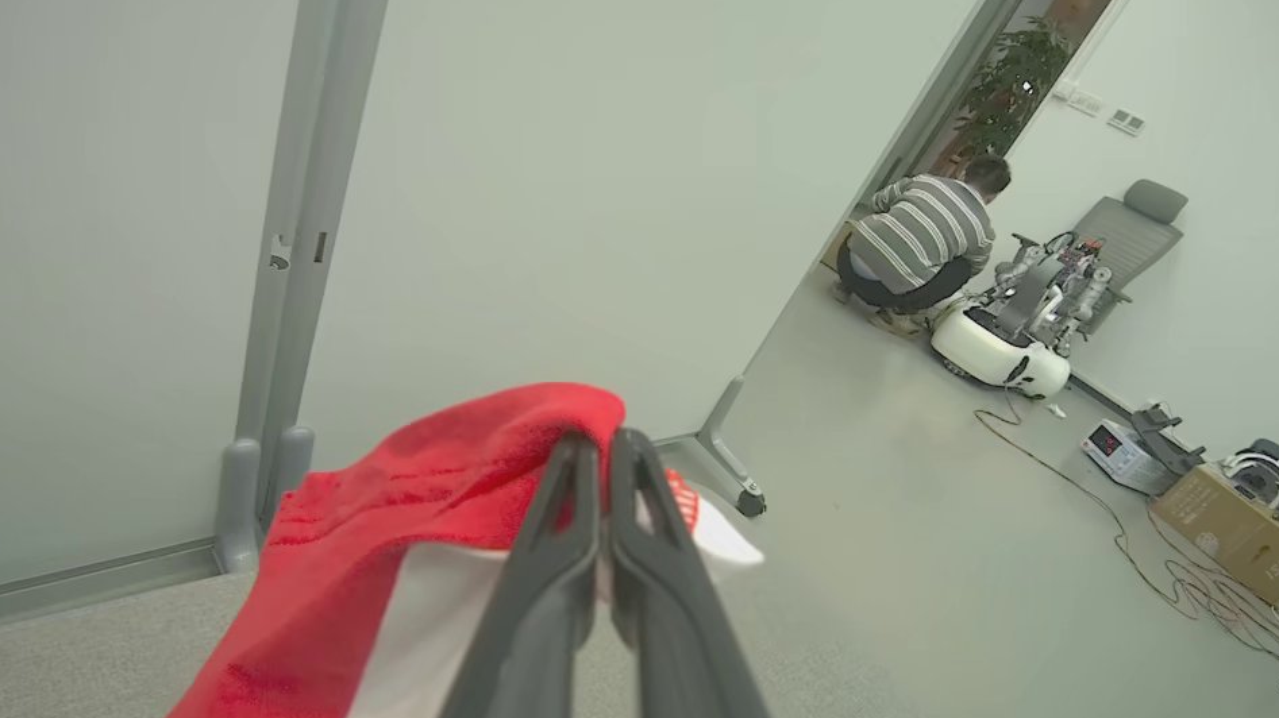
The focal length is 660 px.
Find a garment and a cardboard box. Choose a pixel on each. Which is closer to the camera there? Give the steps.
Garment: at (928, 224), depth ≈ 240.6 cm
Cardboard box: at (1264, 548), depth ≈ 200.3 cm
Comparison: 200.3 < 240.6
Closer to the camera: cardboard box
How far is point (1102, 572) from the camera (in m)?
1.795
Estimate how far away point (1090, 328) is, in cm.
280.4
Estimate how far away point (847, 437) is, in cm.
186.9
